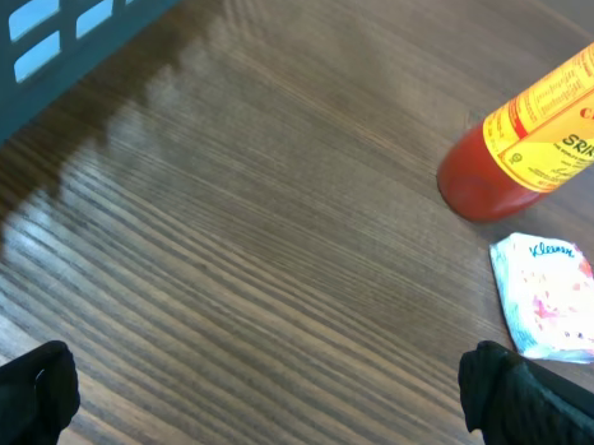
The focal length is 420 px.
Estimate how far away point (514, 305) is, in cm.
24.7
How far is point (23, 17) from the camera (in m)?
0.16
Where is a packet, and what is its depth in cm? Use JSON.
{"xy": [558, 319], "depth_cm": 23.4}
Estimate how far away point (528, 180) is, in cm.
23.9
